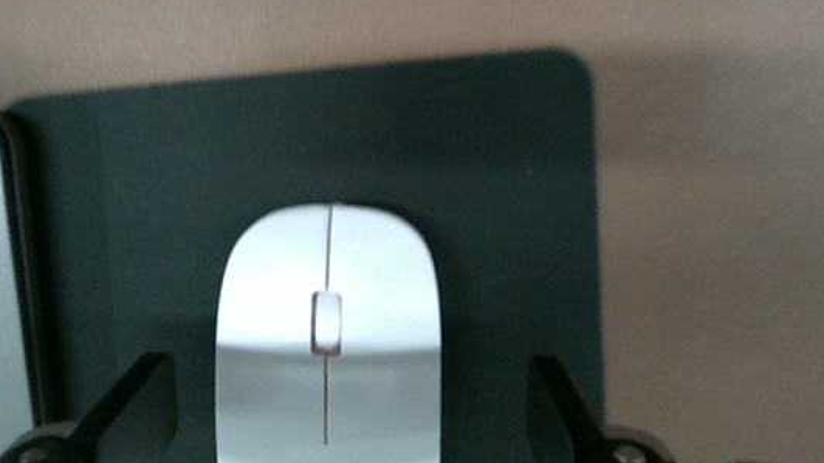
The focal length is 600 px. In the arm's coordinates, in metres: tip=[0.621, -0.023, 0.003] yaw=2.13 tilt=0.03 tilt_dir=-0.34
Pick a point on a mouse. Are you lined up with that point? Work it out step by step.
Mouse: at (330, 364)
Going straight down, the gripper lands at: (351, 388)
Gap right in the image ≈ -0.004 m
Gap up in the image ≈ 0.012 m
Image right, in the arm's axes = (cos(yaw), sin(yaw)) = (cos(2.13), sin(2.13)) = (-0.531, 0.848)
Image up, in the arm's axes = (-sin(yaw), cos(yaw)) = (-0.848, -0.531)
Move = gap right × image right + gap up × image up = -0.004 × (-0.531, 0.848) + 0.012 × (-0.848, -0.531) = (-0.008, -0.010) m
Goal = tip + move = (0.621, -0.023) + (-0.008, -0.010) = (0.613, -0.033) m
Distance to move = √((-0.008)² + (-0.010)²) = 0.013 m
Lined up (within 0.02 m)? 0.013 < 0.02, so yes
